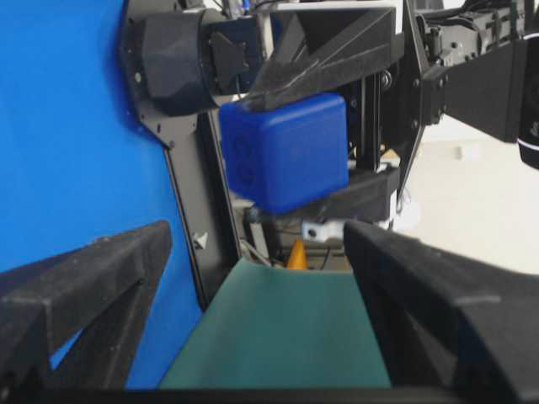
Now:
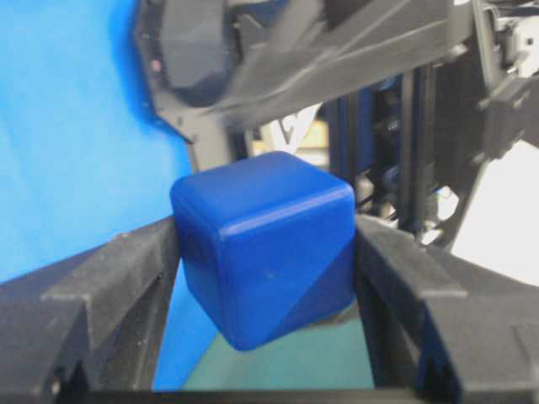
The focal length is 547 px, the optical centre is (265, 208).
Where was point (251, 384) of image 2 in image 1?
[229, 372]
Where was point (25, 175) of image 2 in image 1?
[27, 170]
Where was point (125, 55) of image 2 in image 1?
[110, 68]
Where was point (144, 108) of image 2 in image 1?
[127, 117]
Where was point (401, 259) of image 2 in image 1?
on the gripper
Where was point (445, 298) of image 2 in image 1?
on the gripper
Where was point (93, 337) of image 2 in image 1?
on the gripper
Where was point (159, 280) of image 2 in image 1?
on the gripper
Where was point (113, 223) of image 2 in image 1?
[101, 219]
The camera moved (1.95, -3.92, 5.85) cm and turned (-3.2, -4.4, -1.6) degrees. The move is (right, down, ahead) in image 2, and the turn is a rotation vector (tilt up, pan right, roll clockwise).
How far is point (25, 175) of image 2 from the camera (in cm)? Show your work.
Same point in image 1: (27, 170)
Lens distortion: small
With the camera's turn undone = (27, 170) rotated by (3.2, 4.4, 1.6) degrees = (76, 135)
Parallax in x = 76 - 25 = 51 px
Pixels from centre = 76 - 265 = -189 px
Depth = (focal length × move right - pixels from centre × move ahead) / parallax = (547 × 1.95 - (-189) × 5.85) / 51 = (1066.65 - (-1105.65)) / 51 = 2172.3 / 51 = 42.6 cm
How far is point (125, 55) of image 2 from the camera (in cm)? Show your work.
Same point in image 1: (110, 68)
Lens distortion: small
With the camera's turn undone = (110, 68) rotated by (3.2, 4.4, 1.6) degrees = (157, 34)
Parallax in x = 157 - 125 = 32 px
Pixels from centre = 157 - 265 = -108 px
Depth = (focal length × move right - pixels from centre × move ahead) / parallax = (547 × 1.95 - (-108) × 5.85) / 32 = (1066.65 - (-631.8)) / 32 = 1698.45 / 32 = 53.1 cm
